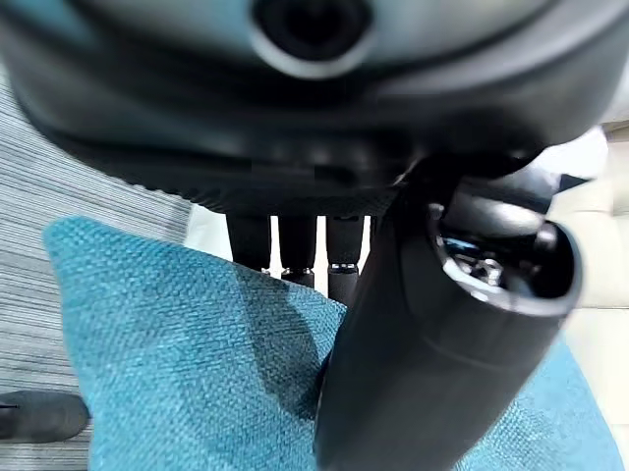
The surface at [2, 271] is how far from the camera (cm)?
Roughly 48 cm.
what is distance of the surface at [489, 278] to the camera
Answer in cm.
It's about 6 cm away.
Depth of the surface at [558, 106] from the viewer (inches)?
About 2 in from the camera.
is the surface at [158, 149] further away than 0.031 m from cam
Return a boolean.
true
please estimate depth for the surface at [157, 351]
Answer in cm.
The depth is 8 cm.
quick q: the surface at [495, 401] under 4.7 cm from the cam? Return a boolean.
false
